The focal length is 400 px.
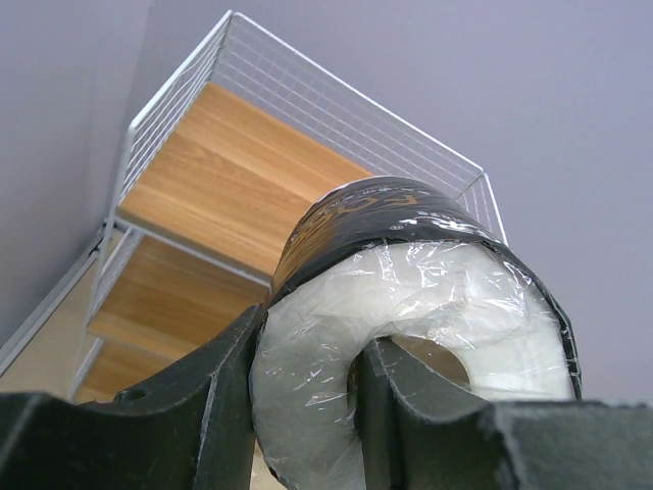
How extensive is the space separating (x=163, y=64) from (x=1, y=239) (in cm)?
26.9

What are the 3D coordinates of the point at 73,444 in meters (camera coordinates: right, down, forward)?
(-0.026, 0.020, 0.039)

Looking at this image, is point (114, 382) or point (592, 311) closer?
point (114, 382)

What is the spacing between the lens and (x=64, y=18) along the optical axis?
32.5 cm

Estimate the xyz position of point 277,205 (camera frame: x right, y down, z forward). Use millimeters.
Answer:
(-46, -35, 330)

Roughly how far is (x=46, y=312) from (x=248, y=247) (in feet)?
1.512

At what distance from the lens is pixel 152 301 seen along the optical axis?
1.322 ft

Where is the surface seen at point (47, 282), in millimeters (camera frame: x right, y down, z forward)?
(-421, 50, 580)

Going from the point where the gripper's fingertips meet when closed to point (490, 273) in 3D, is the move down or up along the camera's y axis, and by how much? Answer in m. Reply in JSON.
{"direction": "up", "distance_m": 0.018}

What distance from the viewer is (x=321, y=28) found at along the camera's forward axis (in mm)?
442

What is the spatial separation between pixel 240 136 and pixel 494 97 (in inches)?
12.06

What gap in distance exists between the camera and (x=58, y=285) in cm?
59.8

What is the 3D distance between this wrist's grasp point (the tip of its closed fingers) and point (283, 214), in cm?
18.9

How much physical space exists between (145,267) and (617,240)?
63.2 centimetres

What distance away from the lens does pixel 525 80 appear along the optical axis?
44.9 centimetres

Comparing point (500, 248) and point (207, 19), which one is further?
point (207, 19)

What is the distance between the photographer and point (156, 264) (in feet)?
1.406

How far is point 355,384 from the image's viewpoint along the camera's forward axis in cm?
10.9

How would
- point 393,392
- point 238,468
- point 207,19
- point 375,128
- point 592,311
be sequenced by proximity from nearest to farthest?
point 393,392 < point 238,468 < point 375,128 < point 207,19 < point 592,311

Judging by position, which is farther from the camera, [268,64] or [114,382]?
[114,382]

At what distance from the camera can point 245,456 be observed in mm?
103

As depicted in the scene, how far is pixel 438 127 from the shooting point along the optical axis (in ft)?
1.660

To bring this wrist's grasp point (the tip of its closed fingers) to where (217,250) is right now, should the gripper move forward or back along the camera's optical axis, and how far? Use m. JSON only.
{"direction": "forward", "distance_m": 0.125}

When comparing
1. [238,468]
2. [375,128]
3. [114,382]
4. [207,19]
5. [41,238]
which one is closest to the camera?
[238,468]

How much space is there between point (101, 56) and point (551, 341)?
1.580 feet

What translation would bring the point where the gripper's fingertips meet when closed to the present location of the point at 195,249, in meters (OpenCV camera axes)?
(-0.086, -0.023, 0.123)

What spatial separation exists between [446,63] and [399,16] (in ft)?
0.244
